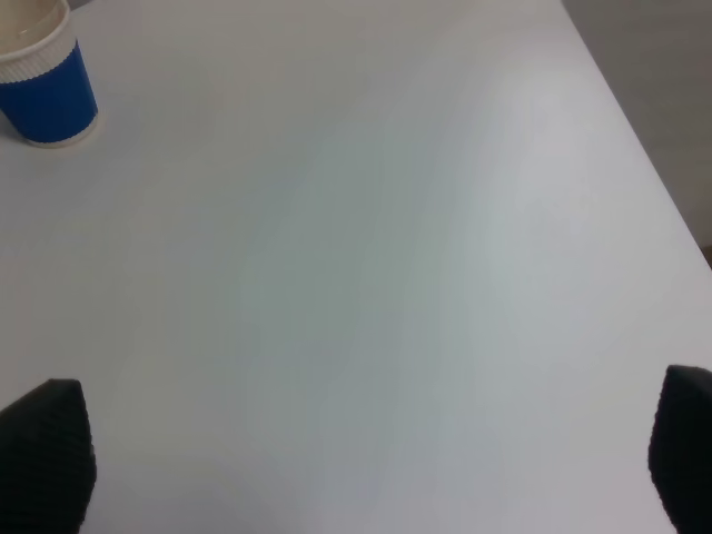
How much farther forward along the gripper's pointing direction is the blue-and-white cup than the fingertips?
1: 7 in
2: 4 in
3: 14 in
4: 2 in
3

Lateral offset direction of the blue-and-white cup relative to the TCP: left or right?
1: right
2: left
2

